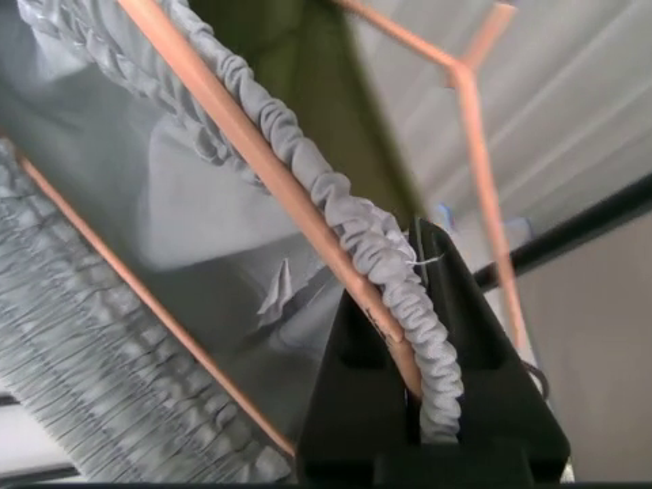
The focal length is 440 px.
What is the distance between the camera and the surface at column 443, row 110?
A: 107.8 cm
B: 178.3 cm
A
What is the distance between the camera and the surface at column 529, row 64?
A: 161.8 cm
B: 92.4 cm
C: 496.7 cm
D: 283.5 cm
B
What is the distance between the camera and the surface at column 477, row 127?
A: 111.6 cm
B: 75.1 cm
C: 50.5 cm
A
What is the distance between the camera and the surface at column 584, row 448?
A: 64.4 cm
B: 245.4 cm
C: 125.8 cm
C
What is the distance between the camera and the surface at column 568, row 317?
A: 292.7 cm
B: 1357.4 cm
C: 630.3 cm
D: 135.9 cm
D
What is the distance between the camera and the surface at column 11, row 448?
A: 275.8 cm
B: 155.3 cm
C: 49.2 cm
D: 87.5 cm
D
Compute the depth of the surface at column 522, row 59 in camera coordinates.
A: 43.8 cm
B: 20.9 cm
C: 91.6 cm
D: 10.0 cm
C
